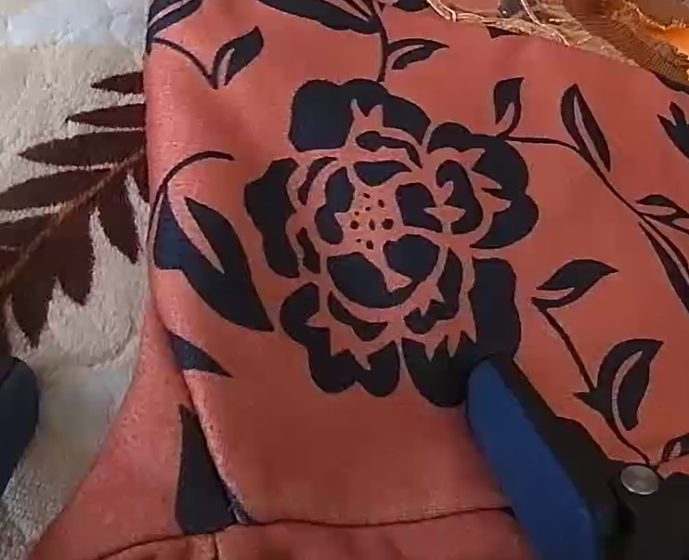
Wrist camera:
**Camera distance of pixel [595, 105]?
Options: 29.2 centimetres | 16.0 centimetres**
16.0 centimetres

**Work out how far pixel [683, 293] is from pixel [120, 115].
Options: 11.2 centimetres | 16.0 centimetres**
16.0 centimetres

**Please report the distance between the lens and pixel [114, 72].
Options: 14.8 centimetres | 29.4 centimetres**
14.8 centimetres

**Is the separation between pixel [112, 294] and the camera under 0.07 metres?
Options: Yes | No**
No

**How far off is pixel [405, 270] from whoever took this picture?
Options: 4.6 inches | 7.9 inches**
4.6 inches

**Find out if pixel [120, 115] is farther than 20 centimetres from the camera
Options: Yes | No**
No

